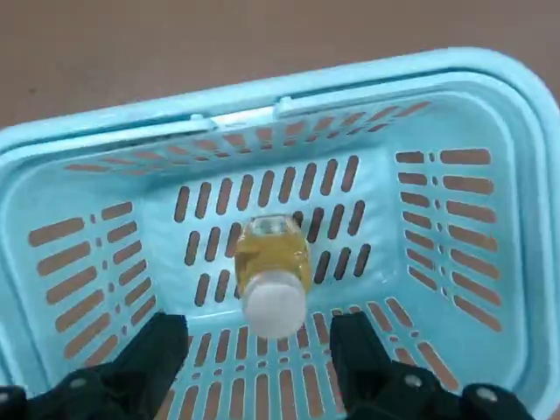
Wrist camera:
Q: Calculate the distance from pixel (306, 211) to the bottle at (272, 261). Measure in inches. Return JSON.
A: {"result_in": 4.9}
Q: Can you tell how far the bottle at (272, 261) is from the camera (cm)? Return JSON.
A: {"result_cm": 23.7}
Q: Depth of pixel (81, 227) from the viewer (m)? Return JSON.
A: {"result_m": 0.248}
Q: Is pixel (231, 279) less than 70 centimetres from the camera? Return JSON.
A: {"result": true}
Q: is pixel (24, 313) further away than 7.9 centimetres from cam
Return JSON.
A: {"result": true}
